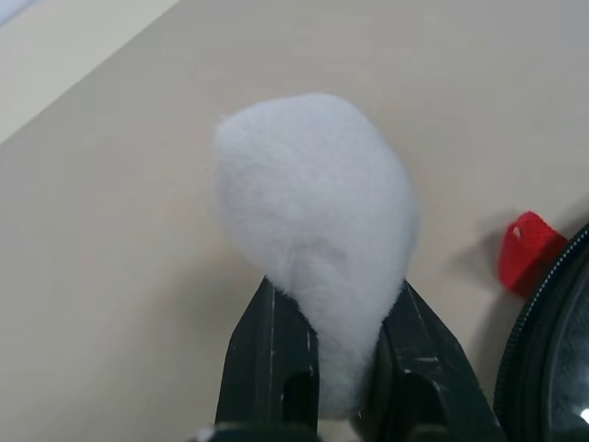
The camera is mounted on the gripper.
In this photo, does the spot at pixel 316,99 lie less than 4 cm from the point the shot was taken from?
no
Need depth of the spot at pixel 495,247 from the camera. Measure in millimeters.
Its depth is about 134 mm.
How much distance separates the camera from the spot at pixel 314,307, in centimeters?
I'd estimate 6.6 cm.
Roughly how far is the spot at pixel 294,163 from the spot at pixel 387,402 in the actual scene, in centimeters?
~4.1 cm
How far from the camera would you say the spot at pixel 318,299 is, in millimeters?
Depth: 66 mm.
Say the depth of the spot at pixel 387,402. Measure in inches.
I'd estimate 2.4 in.
